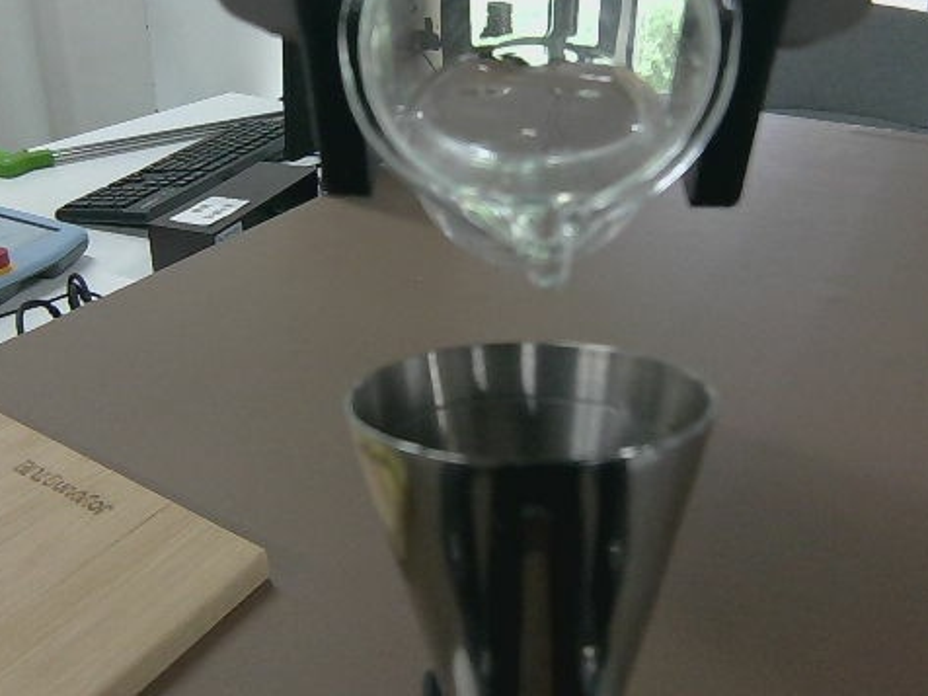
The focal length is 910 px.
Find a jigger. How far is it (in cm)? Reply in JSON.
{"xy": [531, 509], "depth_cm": 10.6}
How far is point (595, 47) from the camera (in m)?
0.142
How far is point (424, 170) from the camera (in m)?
0.148
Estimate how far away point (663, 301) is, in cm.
70.2
